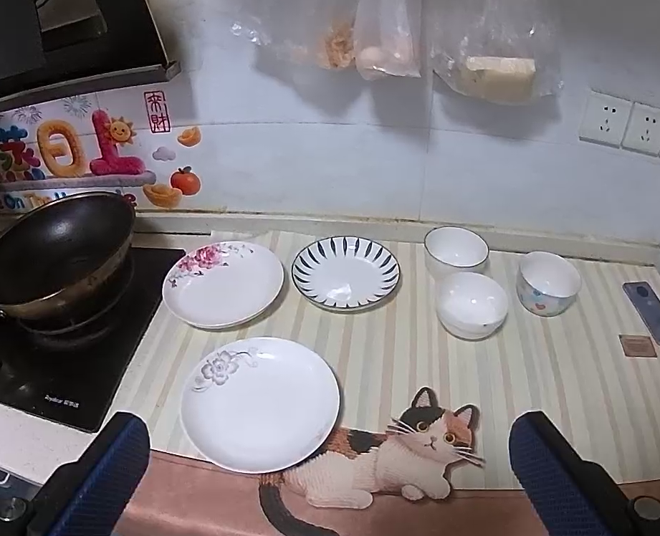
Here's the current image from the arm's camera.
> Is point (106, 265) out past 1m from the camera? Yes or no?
no
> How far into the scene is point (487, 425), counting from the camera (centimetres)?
52.9cm.
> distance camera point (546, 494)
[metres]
About 0.088m from the camera.
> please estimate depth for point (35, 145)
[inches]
30.2in or so.
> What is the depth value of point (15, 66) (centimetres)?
Maybe 45.3cm.
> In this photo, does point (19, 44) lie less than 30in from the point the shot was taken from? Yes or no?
yes
